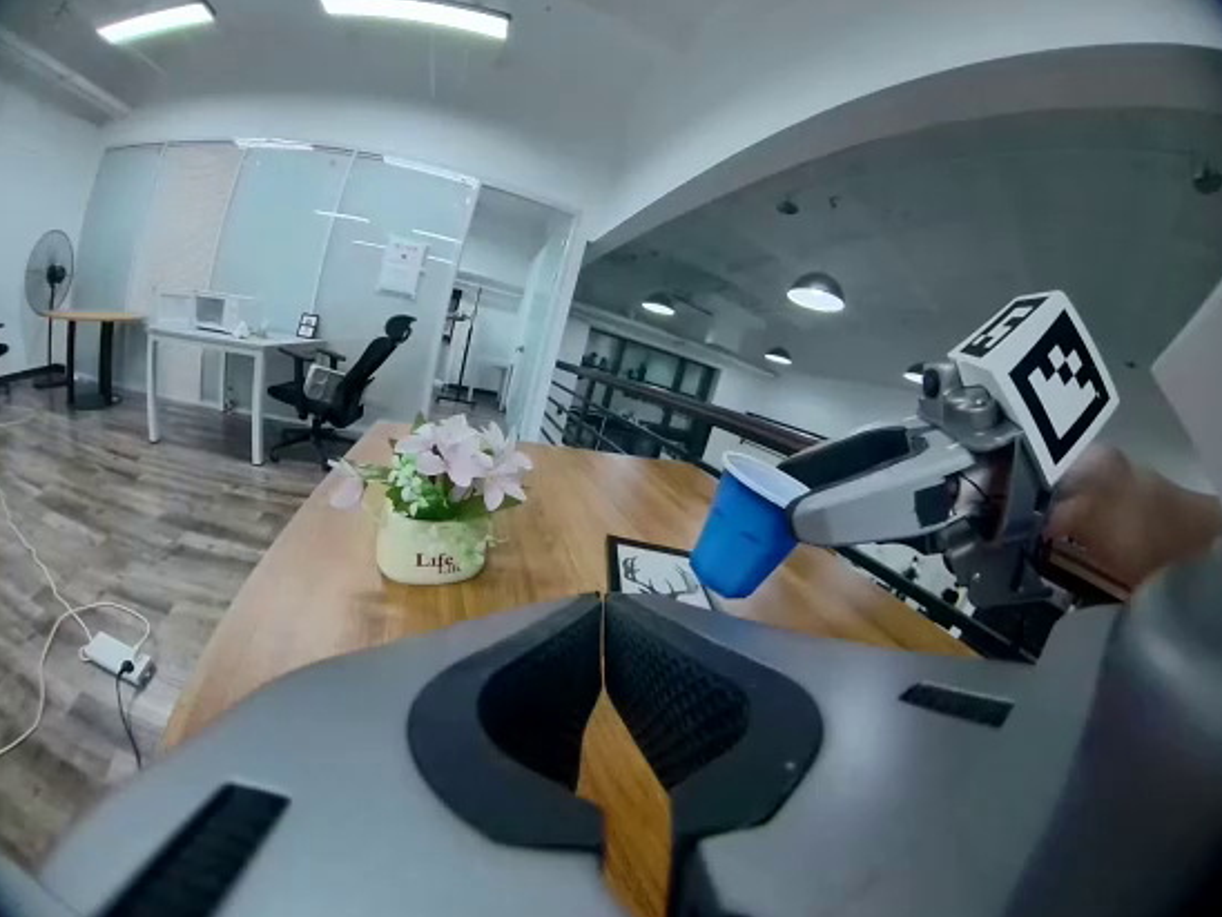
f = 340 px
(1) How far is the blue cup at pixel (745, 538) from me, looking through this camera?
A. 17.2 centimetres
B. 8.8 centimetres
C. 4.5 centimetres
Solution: A. 17.2 centimetres
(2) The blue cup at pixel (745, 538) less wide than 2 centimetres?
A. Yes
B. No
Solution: B. No
